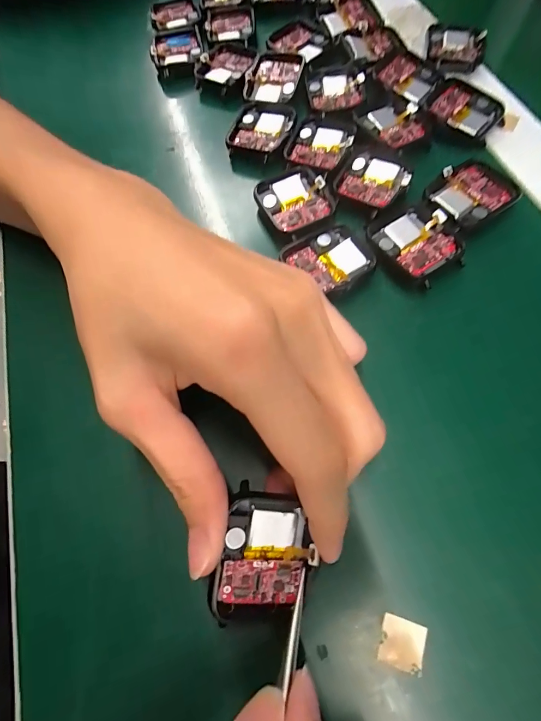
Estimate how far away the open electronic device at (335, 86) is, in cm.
23.7
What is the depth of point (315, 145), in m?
0.214
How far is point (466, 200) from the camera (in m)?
0.193
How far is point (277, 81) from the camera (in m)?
0.240
